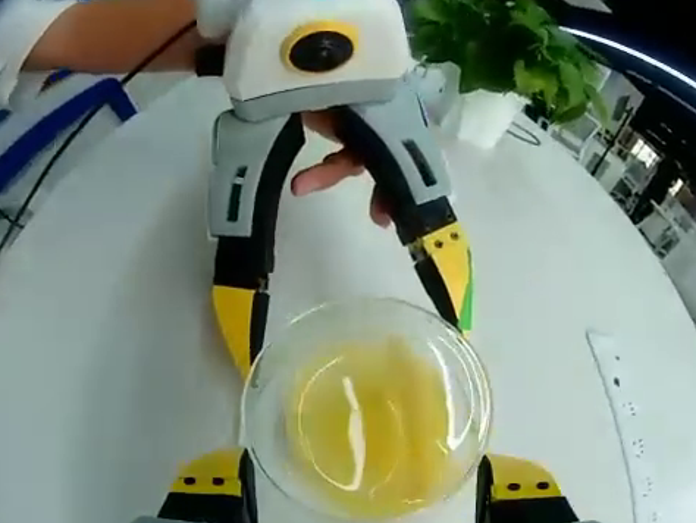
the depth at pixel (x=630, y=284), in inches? The camera is 13 inches from pixel (x=630, y=284).
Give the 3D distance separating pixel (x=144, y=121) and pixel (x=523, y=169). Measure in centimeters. Around 63 centimeters, point to point.
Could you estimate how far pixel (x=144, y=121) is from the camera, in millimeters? Roughly 343 millimeters from the viewpoint.
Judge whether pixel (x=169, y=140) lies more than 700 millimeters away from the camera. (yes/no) no
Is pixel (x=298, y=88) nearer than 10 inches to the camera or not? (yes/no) yes
